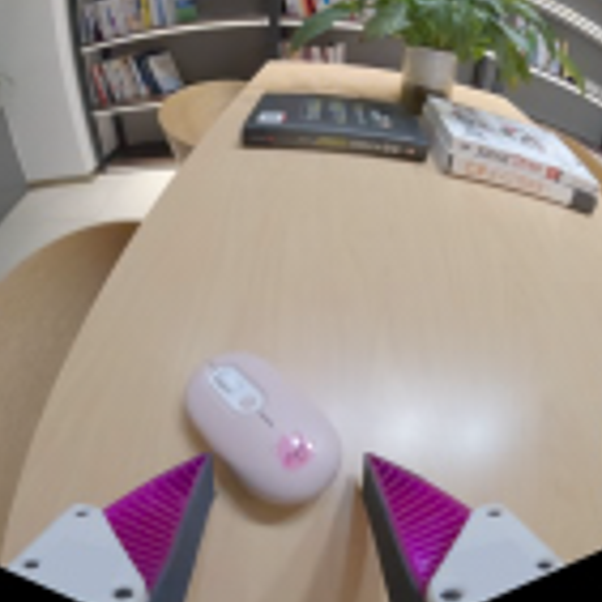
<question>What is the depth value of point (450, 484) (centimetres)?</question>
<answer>Maybe 19.3 cm.</answer>
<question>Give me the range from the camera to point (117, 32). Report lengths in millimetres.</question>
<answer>Around 1440 mm.</answer>
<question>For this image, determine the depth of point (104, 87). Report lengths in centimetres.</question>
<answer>Roughly 171.9 cm from the viewpoint.</answer>
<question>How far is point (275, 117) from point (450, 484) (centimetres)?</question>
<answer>Just about 48.1 cm.</answer>
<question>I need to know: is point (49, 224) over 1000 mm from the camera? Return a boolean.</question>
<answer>True</answer>
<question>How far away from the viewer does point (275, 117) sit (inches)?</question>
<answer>Close to 18.8 in.</answer>
